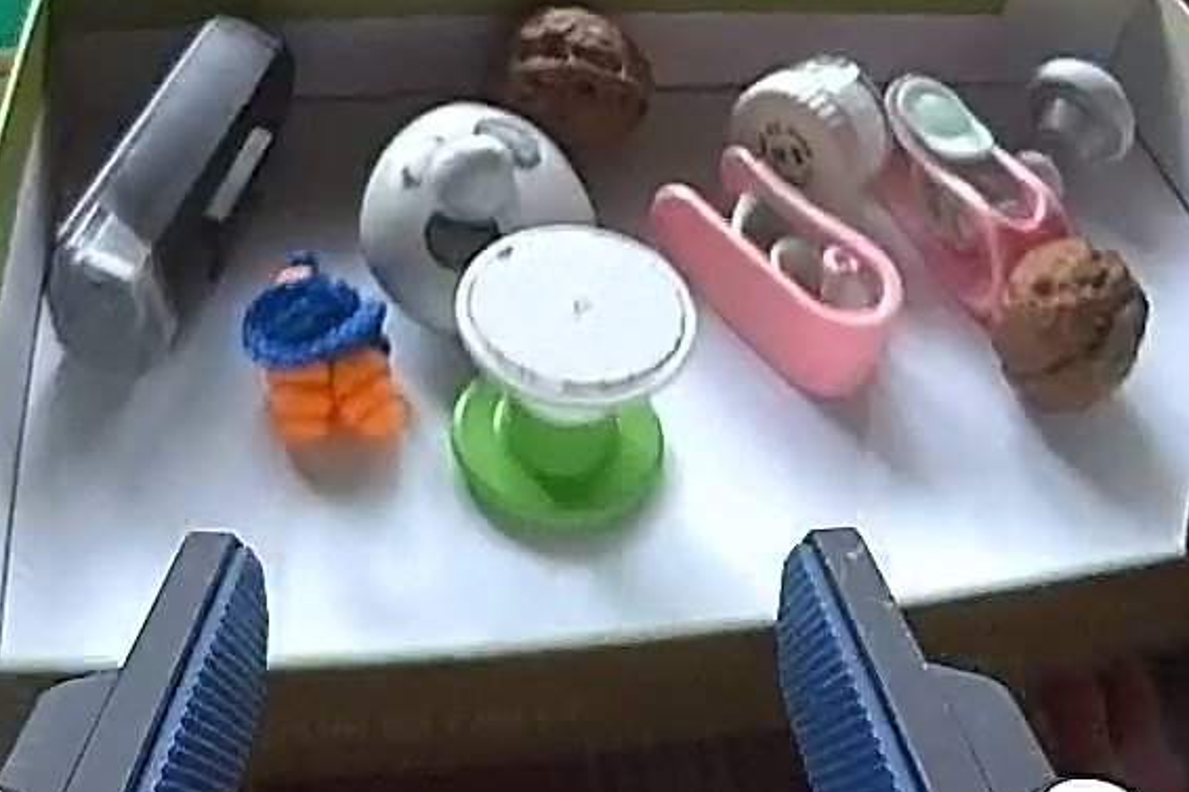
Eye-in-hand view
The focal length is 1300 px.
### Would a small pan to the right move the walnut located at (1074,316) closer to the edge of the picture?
no

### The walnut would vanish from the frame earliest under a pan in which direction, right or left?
left

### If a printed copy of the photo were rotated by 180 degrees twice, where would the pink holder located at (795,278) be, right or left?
right

